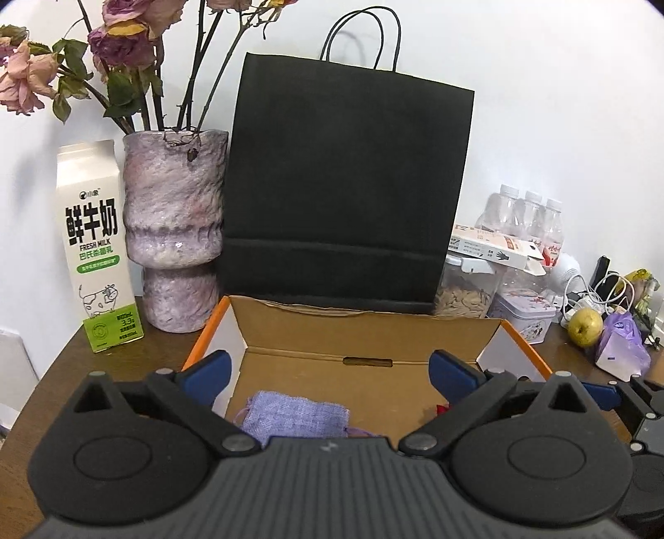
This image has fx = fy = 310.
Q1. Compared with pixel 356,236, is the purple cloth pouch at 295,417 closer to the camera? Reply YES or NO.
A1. YES

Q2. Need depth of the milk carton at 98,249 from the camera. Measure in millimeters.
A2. 253mm

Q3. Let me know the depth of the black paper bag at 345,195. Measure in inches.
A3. 12.3in

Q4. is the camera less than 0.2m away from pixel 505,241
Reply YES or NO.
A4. NO

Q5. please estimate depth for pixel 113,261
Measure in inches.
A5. 10.7in

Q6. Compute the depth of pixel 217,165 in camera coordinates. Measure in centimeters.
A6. 29.3cm

